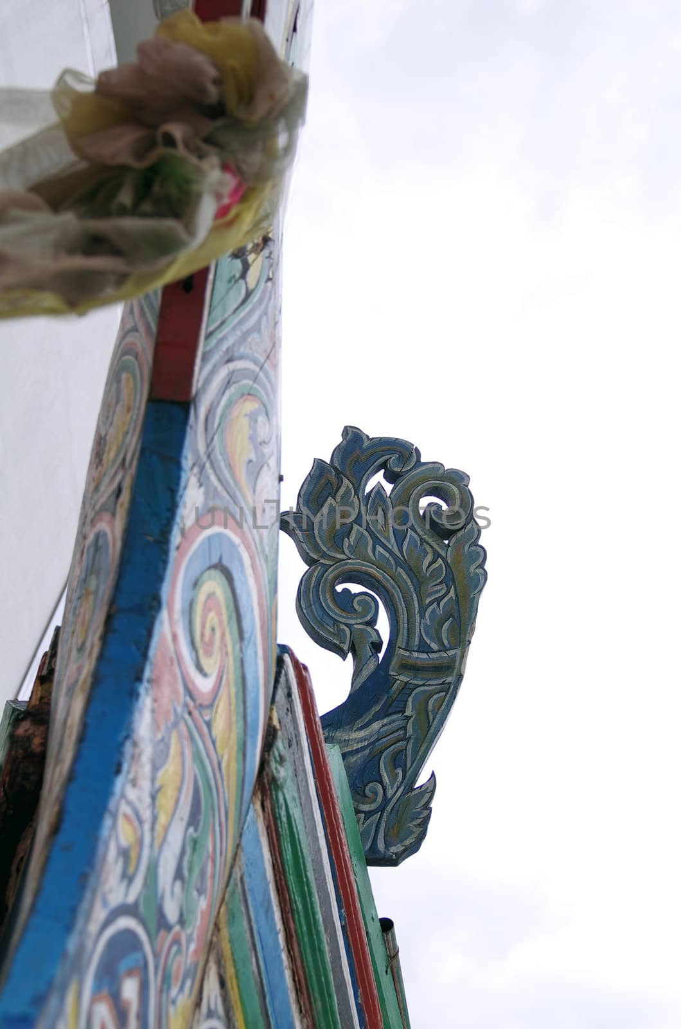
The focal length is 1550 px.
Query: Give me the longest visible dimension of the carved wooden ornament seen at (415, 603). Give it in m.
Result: 0.72 m.
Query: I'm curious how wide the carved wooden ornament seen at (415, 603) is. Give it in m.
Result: 0.29 m.
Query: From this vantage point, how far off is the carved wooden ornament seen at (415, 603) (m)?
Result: 2.62 m.
